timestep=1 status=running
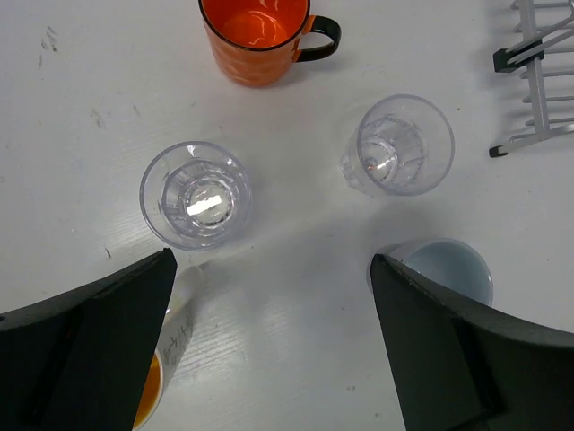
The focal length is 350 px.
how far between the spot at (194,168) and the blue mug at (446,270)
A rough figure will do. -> about 25 cm
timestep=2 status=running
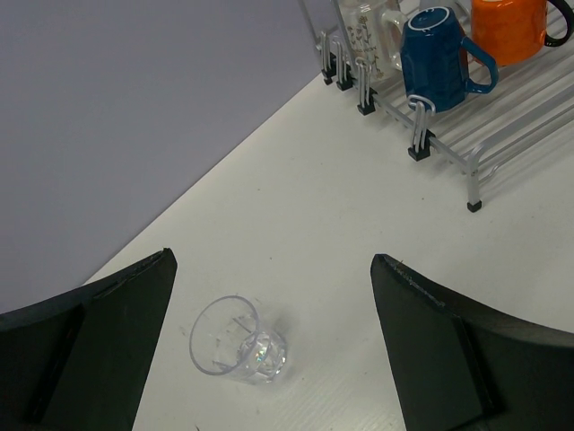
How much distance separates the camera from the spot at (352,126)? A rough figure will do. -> about 61 cm
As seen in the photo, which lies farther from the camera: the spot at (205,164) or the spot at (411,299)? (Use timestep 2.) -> the spot at (205,164)
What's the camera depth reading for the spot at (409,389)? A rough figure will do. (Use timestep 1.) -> about 11 cm
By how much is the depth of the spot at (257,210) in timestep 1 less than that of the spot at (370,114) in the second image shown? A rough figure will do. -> 25 cm
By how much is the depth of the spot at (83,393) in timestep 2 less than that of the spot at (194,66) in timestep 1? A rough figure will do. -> 27 cm
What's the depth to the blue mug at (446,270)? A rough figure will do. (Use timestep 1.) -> about 31 cm
